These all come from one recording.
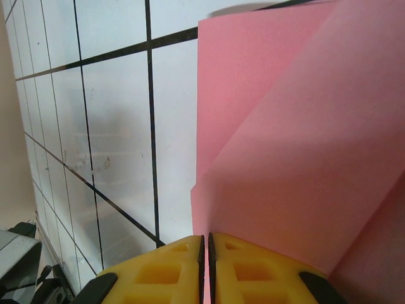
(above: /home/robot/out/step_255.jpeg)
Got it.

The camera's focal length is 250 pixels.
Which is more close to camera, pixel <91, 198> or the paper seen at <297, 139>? The paper seen at <297, 139>
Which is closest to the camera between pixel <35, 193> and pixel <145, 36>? Pixel <145, 36>
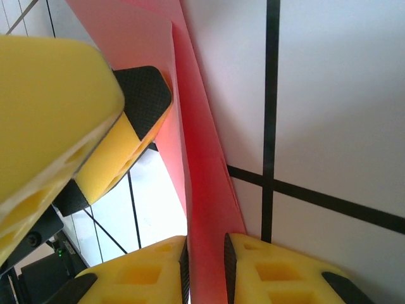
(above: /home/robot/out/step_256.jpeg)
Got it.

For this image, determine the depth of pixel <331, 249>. 67 mm
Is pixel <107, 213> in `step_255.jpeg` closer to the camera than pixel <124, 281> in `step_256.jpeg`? No
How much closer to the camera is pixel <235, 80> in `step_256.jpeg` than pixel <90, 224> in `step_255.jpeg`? 160 mm
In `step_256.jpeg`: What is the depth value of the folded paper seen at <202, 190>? 95 mm
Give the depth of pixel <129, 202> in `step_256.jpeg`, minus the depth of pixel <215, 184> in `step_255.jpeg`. 77 mm
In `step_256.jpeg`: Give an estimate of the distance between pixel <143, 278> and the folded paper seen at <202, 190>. 36 mm
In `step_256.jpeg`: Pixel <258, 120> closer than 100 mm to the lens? Yes
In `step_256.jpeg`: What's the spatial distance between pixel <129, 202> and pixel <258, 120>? 120 mm
